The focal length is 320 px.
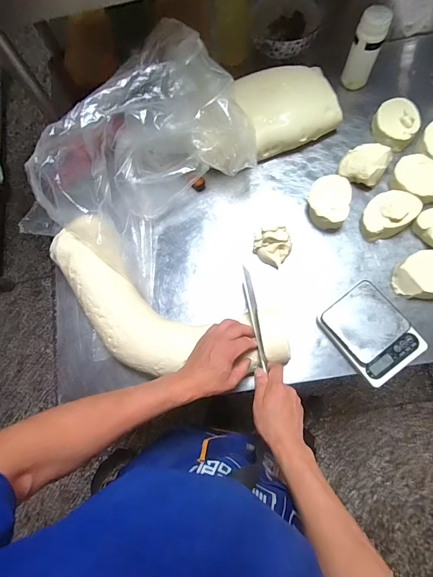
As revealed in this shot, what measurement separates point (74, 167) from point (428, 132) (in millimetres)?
794

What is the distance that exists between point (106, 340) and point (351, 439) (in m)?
1.218

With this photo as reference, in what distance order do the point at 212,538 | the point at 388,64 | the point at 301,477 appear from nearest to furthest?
the point at 212,538, the point at 301,477, the point at 388,64

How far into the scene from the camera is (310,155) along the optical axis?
760 millimetres

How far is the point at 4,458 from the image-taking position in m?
0.312

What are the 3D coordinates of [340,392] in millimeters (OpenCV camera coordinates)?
(546, 457, 1383)

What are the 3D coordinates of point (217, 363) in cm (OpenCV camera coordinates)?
(0.2, 11.8, 49.2)

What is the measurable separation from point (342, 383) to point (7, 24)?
1.633 m

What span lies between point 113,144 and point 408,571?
1.818 metres

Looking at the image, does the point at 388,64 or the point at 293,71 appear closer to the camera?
the point at 293,71

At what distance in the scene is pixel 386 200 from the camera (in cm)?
67.8

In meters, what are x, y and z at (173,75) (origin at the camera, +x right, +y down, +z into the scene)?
(-0.087, -0.436, 0.644)

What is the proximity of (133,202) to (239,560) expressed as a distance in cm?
67.1

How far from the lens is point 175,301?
27.25 inches

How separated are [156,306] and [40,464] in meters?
0.388

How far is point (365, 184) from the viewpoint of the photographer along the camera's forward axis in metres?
0.700

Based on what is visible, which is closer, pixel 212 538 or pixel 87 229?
pixel 212 538

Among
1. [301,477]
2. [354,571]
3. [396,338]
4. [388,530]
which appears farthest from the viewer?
[388,530]

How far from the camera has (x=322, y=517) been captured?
1.220 feet

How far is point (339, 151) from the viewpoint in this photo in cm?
75.4

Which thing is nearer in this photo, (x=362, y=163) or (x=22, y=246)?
(x=362, y=163)

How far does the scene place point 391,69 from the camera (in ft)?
2.896

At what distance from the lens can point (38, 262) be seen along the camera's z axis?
171.9 cm
